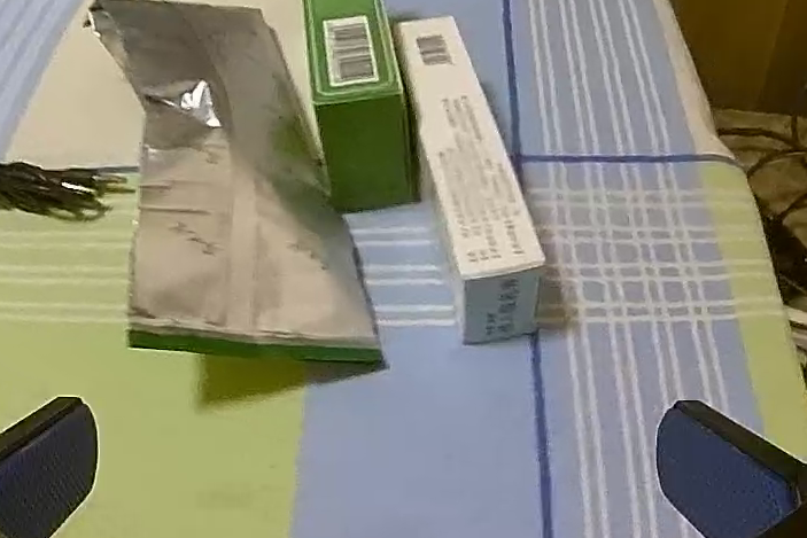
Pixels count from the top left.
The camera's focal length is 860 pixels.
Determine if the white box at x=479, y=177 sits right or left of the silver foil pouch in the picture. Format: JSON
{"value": "right"}
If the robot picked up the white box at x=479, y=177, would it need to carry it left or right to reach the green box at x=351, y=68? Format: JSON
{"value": "left"}
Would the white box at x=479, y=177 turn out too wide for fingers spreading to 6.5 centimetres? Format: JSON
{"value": false}
